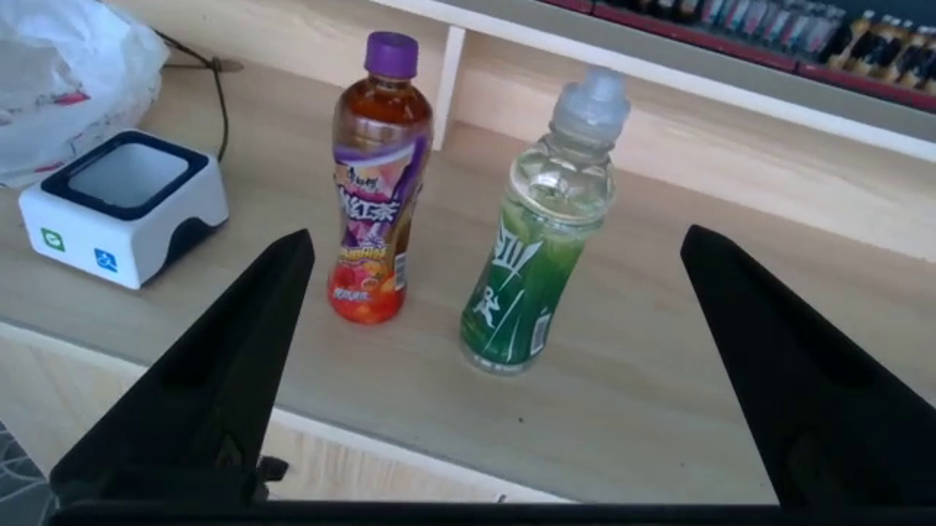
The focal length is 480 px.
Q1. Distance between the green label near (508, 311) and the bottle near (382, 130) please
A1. Around 0.148m

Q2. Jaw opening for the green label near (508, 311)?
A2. Around 0.057m

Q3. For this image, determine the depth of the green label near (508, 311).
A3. Around 0.337m

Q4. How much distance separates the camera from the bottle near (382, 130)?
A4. Around 0.276m

